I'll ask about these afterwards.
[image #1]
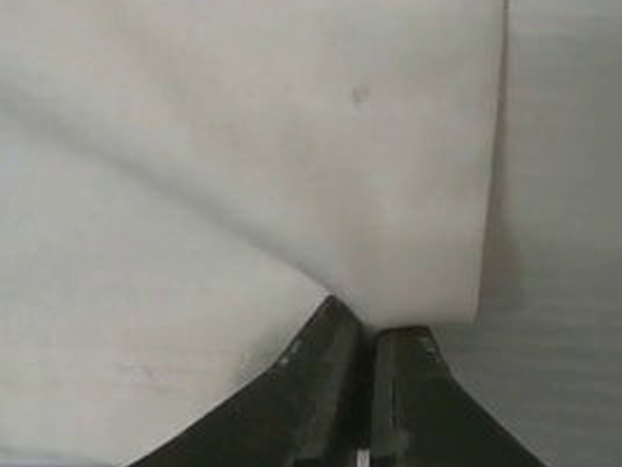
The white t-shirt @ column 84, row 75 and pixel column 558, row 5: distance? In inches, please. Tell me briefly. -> Estimated: 3.0 in.
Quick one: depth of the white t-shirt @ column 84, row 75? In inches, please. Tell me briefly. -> 5.9 in from the camera.
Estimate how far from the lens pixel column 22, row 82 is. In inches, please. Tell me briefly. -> About 6.1 in from the camera.
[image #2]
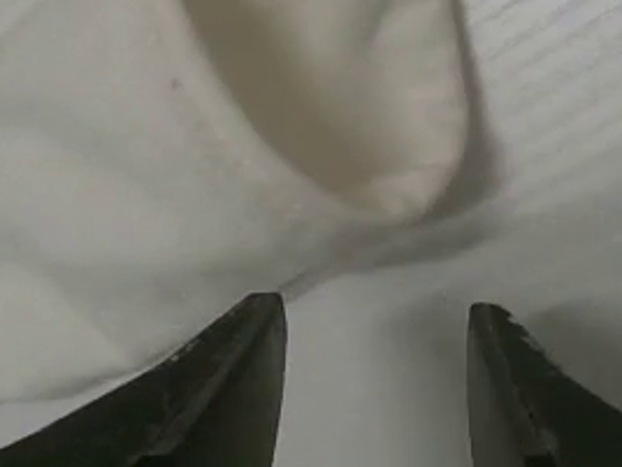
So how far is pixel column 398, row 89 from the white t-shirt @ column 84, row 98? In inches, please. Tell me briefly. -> It comes to 2.3 in.
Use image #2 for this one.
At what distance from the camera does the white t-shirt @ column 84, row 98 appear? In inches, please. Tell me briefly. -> It's about 6.9 in away.
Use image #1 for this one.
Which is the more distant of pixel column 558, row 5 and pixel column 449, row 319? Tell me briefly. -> My answer is pixel column 449, row 319.
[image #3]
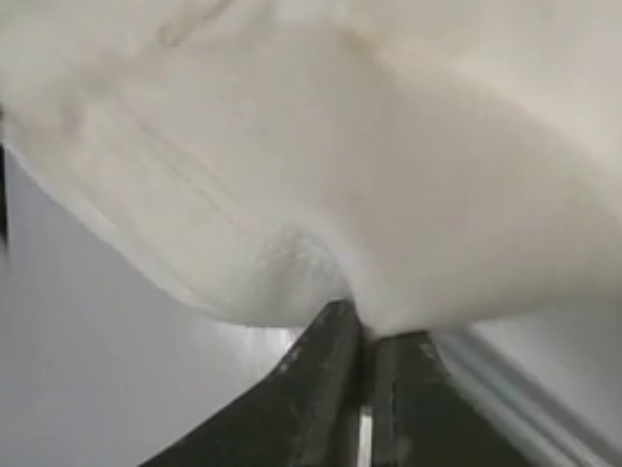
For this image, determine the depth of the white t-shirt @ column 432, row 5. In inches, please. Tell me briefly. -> The depth is 7.9 in.
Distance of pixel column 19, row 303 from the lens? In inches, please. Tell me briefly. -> It's roughly 20.2 in from the lens.
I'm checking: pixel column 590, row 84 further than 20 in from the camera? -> no
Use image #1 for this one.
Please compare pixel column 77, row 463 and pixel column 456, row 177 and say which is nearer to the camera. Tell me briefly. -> It looks like pixel column 456, row 177 is nearer.
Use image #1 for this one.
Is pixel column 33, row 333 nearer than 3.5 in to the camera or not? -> no
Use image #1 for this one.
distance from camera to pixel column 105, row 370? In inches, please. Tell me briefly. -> Pixel column 105, row 370 sits about 6.9 in away.
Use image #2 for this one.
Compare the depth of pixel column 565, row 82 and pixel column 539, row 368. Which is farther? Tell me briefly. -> The farther one is pixel column 565, row 82.
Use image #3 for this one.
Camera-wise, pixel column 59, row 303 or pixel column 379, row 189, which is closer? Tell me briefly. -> Pixel column 379, row 189 is nearer.
